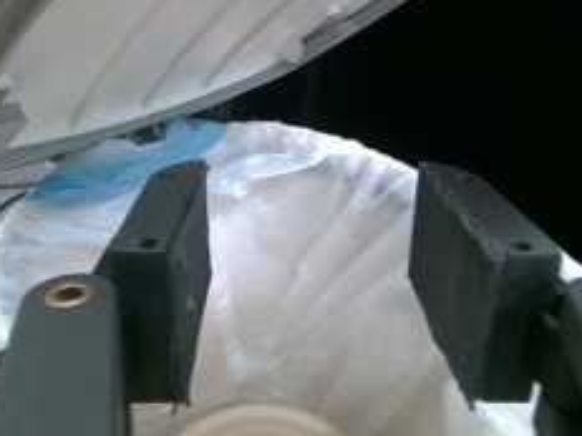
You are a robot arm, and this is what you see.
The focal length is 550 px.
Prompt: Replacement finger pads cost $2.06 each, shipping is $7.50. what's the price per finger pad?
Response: The finger pads are $2.06 each.

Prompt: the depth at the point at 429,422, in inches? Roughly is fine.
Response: 10

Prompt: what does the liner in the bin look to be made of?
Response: It looks like thin, translucent plastic film.

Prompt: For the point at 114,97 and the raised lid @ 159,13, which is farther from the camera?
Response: point at 114,97

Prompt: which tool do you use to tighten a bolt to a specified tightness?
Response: A torque wrench

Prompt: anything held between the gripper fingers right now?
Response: No, nothing between them

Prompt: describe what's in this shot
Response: Two dark gripper fingers are over a bin with a white bag in it, with a ribbed pale lid raised at the upper left and a dark background at the upper right.

